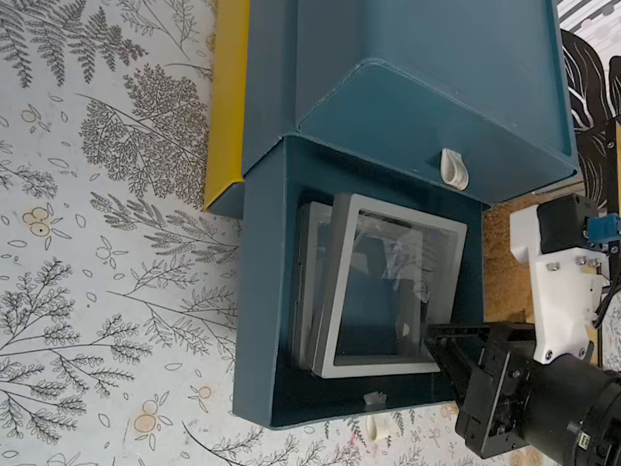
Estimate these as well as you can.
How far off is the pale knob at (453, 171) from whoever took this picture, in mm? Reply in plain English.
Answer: That's 266 millimetres.
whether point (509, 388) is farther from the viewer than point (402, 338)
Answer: No.
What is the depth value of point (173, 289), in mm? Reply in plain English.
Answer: The depth is 355 millimetres.
